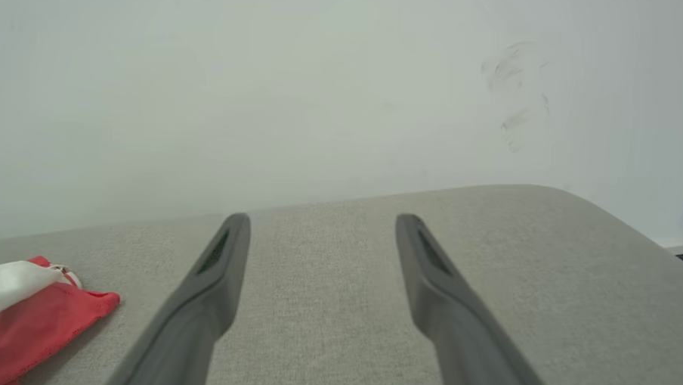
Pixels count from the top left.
Prompt: Give an estimate of the distance between the surface at (36, 113) and the surface at (337, 12). In metres, please.
Response: 0.501

Prompt: Please compute the straight-line distance between the surface at (407, 164) and the surface at (545, 150). In metres, please.
Response: 0.243

Prompt: Estimate the true distance between the surface at (276, 352) and the surface at (156, 338). In metres, please.
Response: 0.193

Prompt: Would you say the surface at (156, 338) is behind the surface at (36, 113), depth-wise, from the camera's view? (yes/no)
Response: No

